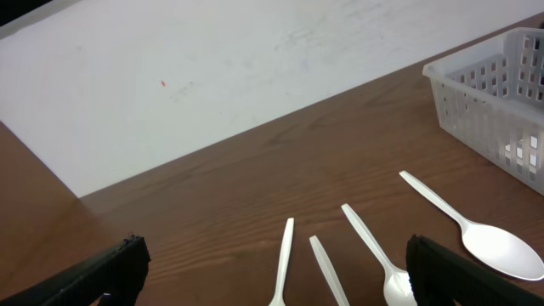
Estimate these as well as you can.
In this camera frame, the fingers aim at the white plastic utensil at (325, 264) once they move down.
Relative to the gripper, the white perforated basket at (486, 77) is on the right.
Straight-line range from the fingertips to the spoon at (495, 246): 22 cm.
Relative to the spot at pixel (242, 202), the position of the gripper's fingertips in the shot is lower.
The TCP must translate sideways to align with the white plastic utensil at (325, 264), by 5 cm right.
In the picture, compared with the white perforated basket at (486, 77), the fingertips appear lower.
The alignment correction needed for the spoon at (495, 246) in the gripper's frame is 18 cm right and 9 cm down.
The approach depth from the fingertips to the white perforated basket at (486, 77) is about 29 cm.
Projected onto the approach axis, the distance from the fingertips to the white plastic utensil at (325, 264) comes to 13 cm.
